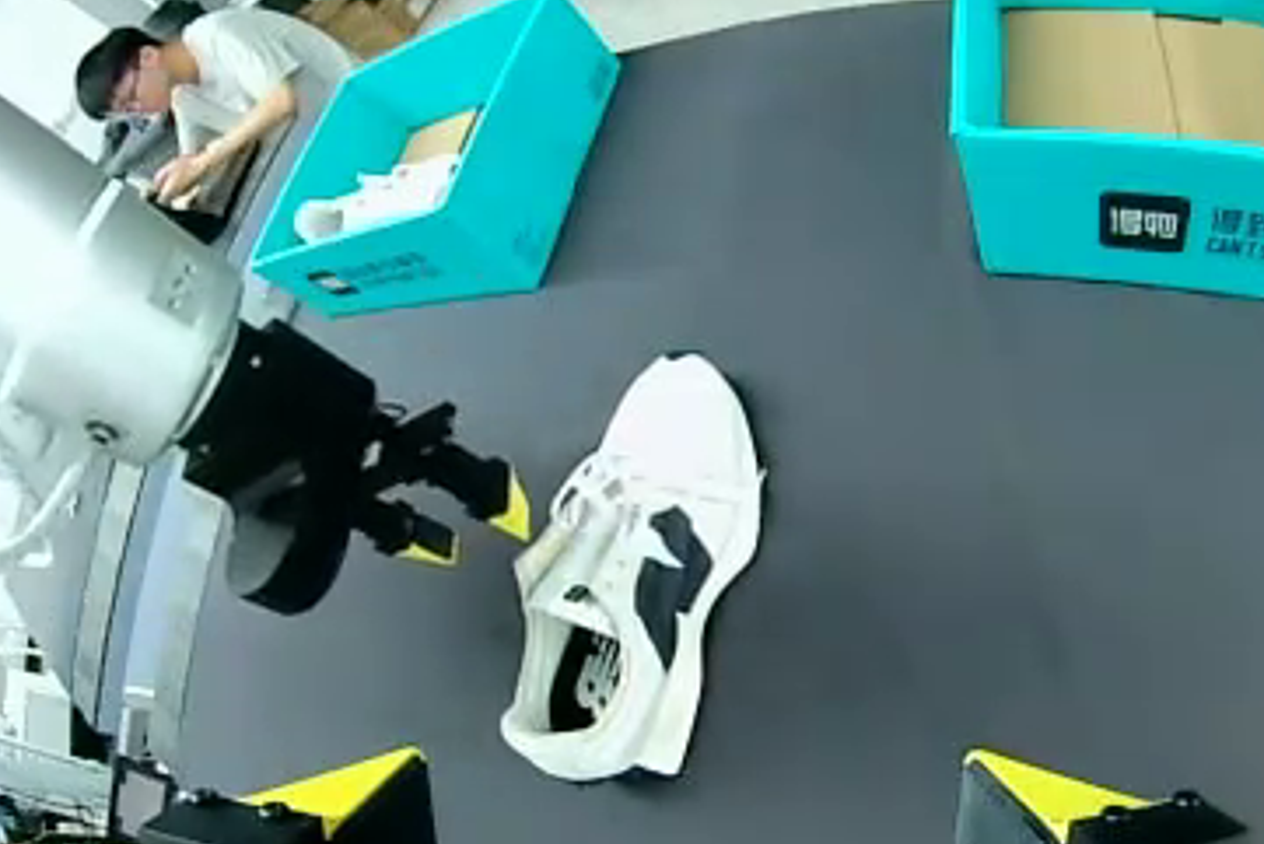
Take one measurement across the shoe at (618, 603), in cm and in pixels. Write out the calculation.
True size ~ 28.2 cm
Edge pixels: (561, 774), (702, 359)
Apparent size = sqrt((702 - 561)**2 + (774 - 359)**2) = 438 px
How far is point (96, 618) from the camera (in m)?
1.04
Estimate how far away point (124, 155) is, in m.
2.63
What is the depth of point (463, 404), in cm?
66.0
